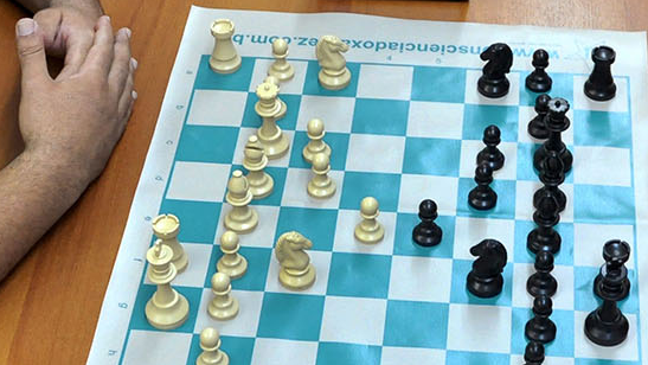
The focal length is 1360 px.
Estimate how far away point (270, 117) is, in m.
1.40
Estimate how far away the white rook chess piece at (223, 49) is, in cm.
150.7
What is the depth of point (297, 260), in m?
1.27
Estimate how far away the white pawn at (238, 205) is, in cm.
133.3
